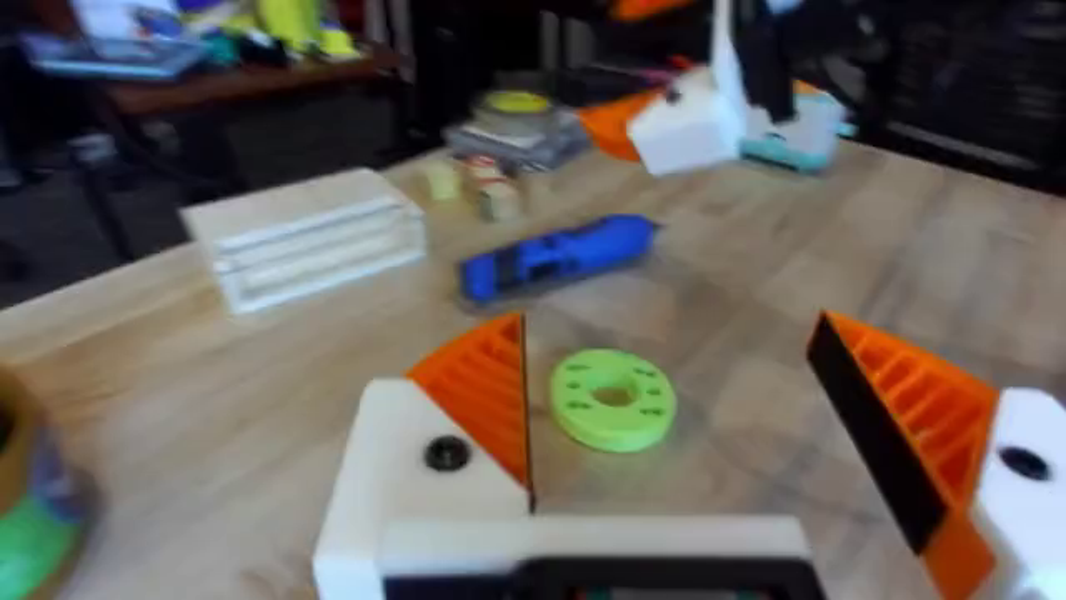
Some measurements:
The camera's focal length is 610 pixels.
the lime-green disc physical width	9 cm
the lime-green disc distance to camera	45 cm
